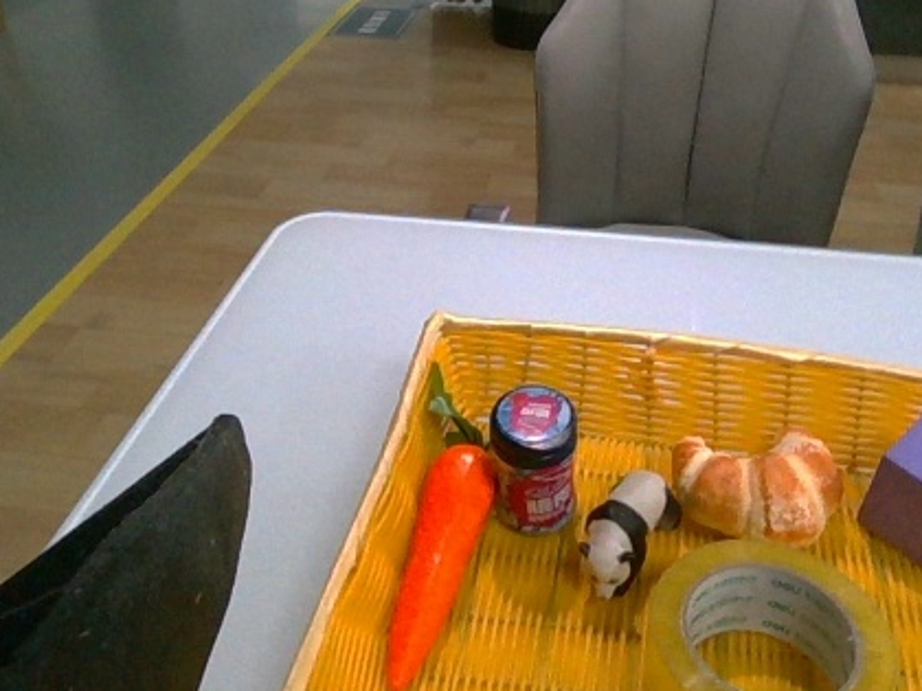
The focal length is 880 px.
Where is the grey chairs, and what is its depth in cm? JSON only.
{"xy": [701, 84], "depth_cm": 104.5}
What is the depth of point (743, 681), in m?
0.431
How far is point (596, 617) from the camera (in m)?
0.462
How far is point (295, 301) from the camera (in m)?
0.743
